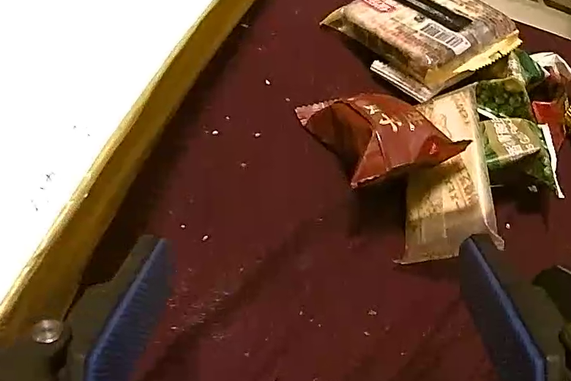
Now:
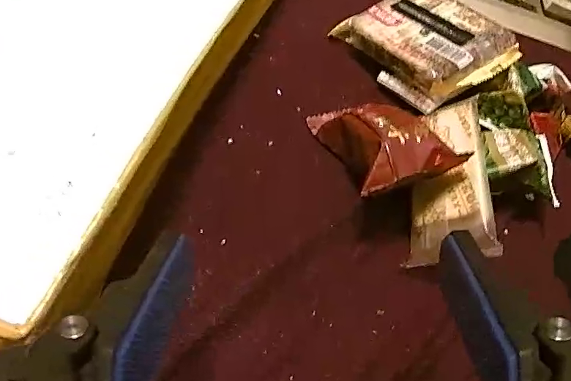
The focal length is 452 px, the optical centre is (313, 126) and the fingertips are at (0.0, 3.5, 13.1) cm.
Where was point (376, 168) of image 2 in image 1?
[367, 157]
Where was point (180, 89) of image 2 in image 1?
[158, 77]
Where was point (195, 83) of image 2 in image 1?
[175, 72]
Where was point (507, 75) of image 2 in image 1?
[507, 62]
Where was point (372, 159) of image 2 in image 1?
[363, 148]
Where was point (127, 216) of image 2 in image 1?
[101, 208]
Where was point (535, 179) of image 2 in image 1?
[538, 170]
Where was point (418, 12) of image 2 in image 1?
out of view
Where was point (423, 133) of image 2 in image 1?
[417, 121]
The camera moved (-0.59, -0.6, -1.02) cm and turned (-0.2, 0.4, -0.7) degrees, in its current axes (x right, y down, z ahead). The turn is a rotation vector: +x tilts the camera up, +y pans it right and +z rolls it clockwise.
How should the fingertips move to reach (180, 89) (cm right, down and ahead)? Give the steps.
Same point in image 1: (158, 77)
Lens distortion: small
With the camera's turn undone = (158, 77) rotated by (0.2, -0.4, 0.7) degrees = (155, 73)
Disparity in x = 155 - 180 = -25 px
Pixels from centre = 155 - 313 = -158 px
Depth = (focal length * move right - pixels from centre * move ahead) / disparity = (452 * (-0.59) - (-158) * (-1.02)) / (-25) = (-266.68 - 161.16) / (-25) = -427.84 / (-25) = 17.1 cm
Right of the camera ~ -5.2 cm
Down from the camera ~ -1.4 cm
From the fingertips = (right, down, depth) - fingertips = (-5.2, -1.4, 17.1) - (0.0, 3.5, 13.1) = (-5.2, -4.9, 4.0) cm
If I closed now, would that point be between the fingertips? no
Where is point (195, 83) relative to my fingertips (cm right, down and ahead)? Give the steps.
Same point in image 1: (175, 72)
Lens distortion: small
With the camera's turn undone = (175, 72) rotated by (0.2, -0.4, 0.7) degrees = (172, 69)
Disparity in x = 172 - 195 = -23 px
Pixels from centre = 172 - 313 = -141 px
Depth = (focal length * move right - pixels from centre * move ahead) / disparity = (452 * (-0.59) - (-141) * (-1.02)) / (-23) = (-266.68 - 143.82) / (-23) = -410.5 / (-23) = 17.8 cm
Right of the camera = (x - centre x) * depth / focal length = (195 - 313) * 17.8 / 452 = -4.6 cm
Down from the camera = (y - centre y) * depth / focal length = (83 - 126) * 17.8 / 452 = -1.7 cm
From the fingertips = (right, down, depth) - fingertips = (-4.6, -1.7, 17.8) - (0.0, 3.5, 13.1) = (-4.6, -5.2, 4.7) cm
If I closed now, would that point be between the fingertips? no
